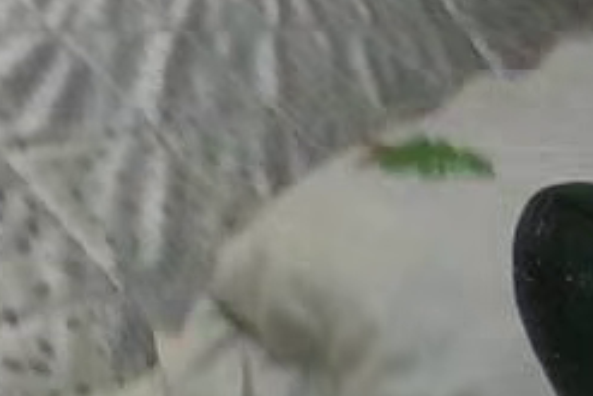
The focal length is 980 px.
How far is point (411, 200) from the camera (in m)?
0.333
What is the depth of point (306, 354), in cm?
32.4
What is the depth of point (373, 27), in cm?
77.4
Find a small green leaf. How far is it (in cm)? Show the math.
Pixel: (430, 157)
Edges: (368, 156), (483, 156)
Size in pixels = 483 - 368 = 115 px
True size: about 4.1 cm
Distance from the camera = focal length * true size / size in pixels = 980 * 4.1 / 115 = 34.9 cm
